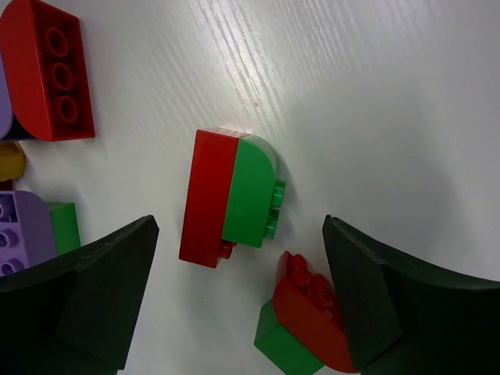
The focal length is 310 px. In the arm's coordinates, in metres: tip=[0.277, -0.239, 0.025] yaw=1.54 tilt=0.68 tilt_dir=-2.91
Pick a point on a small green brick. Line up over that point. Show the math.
Small green brick: pixel (275, 341)
Going straight down, the gripper lands at: (239, 225)
Gap right in the image: about 0.020 m
Gap up in the image: about -0.057 m
Image right, in the arm's axes = (cos(yaw), sin(yaw)) = (cos(1.54), sin(1.54)) = (0.031, 1.000)
Image up, in the arm's axes = (-sin(yaw), cos(yaw)) = (-1.000, 0.031)
Move = gap right * image right + gap up * image up = 0.020 * (0.031, 1.000) + (-0.057) * (-1.000, 0.031) = (0.058, 0.018) m
New position = tip + move = (0.277, -0.239) + (0.058, 0.018) = (0.335, -0.221) m
Distance to move = sqrt(0.058^2 + 0.018^2) = 0.061 m
Lined up before the move (within 0.02 m)? 0.061 >= 0.02, so no
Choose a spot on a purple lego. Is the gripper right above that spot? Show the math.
Purple lego: pixel (26, 233)
Going straight down, the gripper lands at: (239, 225)
Gap right in the image: about -0.106 m
Gap up in the image: about -0.005 m
Image right, in the arm's axes = (cos(yaw), sin(yaw)) = (cos(1.54), sin(1.54)) = (0.031, 1.000)
Image up, in the arm's axes = (-sin(yaw), cos(yaw)) = (-1.000, 0.031)
Move = gap right * image right + gap up * image up = -0.106 * (0.031, 1.000) + (-0.005) * (-1.000, 0.031) = (0.002, -0.106) m
New position = tip + move = (0.277, -0.239) + (0.002, -0.106) = (0.279, -0.345) m
Distance to move = sqrt(0.002^2 + (-0.106)^2) = 0.106 m
Lined up (within 0.02 m)? 0.106 >= 0.02, so no
